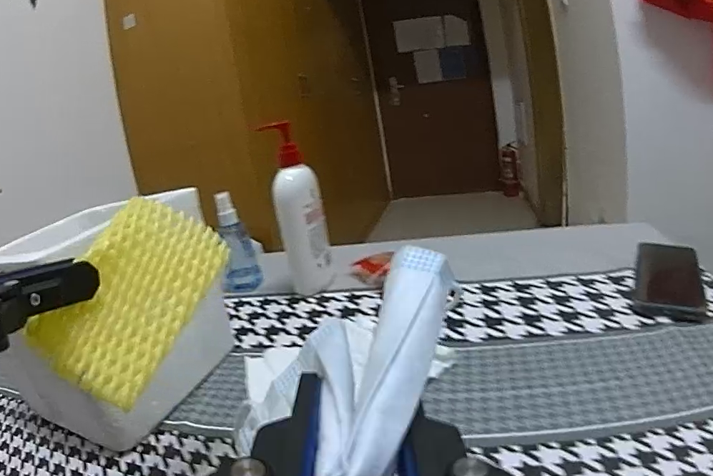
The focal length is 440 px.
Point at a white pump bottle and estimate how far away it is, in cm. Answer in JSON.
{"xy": [302, 230], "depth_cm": 48.1}
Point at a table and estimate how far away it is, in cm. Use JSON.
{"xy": [677, 466], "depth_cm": 18.7}
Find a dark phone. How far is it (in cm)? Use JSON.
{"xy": [666, 280], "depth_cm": 36.1}
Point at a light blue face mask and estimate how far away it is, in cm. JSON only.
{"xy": [391, 358], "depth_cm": 10.0}
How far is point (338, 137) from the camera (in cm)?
263.4
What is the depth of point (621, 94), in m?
1.084
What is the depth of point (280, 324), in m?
0.456
